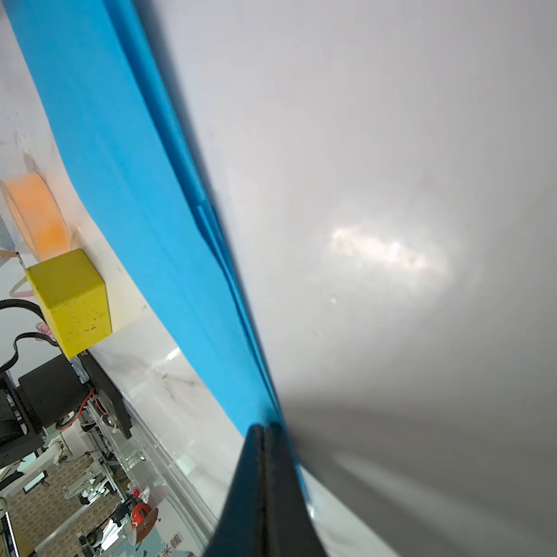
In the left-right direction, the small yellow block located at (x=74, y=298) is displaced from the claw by 0.099 m left.
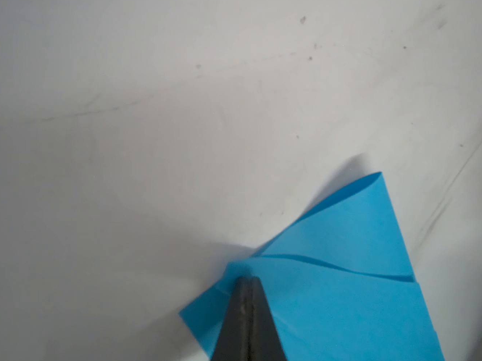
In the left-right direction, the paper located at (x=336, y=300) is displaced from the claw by 0.041 m right.
